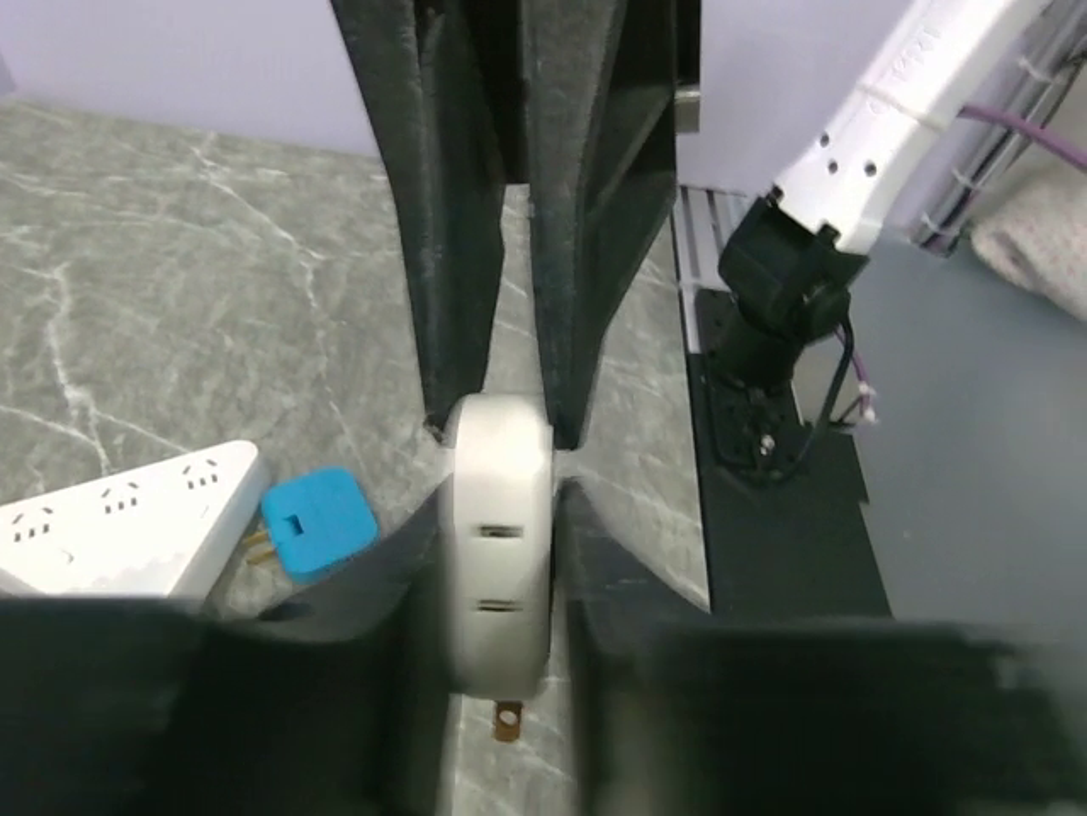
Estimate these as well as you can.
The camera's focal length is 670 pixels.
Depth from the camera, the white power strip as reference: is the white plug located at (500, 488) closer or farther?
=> closer
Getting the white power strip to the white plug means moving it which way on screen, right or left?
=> right
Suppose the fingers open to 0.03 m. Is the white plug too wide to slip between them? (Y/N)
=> N.
